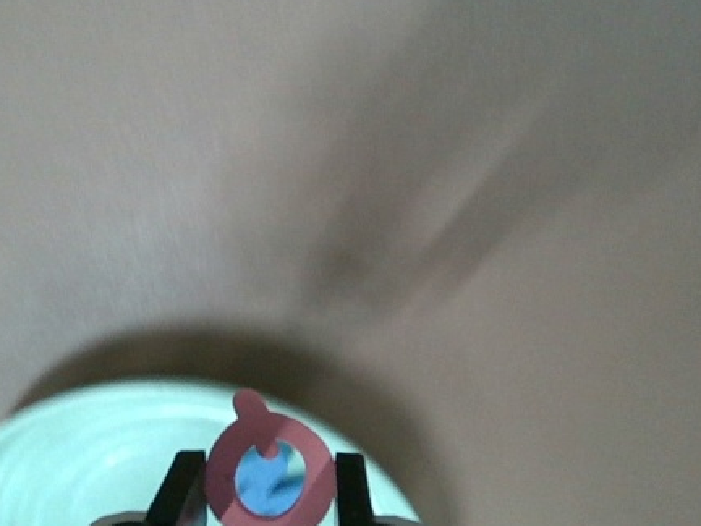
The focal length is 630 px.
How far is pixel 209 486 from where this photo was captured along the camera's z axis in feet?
0.50

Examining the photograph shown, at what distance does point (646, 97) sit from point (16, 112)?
201 mm

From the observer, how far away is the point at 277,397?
23.3 centimetres

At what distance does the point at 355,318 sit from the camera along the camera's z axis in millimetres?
224

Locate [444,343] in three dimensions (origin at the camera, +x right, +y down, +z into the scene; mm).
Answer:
(33, 29, 227)

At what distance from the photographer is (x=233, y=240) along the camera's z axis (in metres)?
0.21

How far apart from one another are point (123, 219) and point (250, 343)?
0.06m

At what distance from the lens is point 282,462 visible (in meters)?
0.16

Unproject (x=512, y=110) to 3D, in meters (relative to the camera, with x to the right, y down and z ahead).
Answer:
(0.051, -0.048, 0.201)

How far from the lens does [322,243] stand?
0.704 ft

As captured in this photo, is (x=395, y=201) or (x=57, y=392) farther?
(x=57, y=392)

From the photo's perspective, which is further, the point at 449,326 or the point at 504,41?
the point at 449,326

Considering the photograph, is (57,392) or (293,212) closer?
(293,212)

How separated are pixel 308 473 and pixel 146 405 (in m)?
0.09

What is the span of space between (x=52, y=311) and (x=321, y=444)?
0.12 metres

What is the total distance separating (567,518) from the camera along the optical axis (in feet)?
0.83

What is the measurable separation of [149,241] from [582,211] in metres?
0.15

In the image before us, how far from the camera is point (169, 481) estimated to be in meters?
0.14

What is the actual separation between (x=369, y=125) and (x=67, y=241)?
0.368ft

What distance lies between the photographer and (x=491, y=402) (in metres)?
0.23

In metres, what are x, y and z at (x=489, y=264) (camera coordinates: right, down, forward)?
(0.047, 0.001, 0.218)
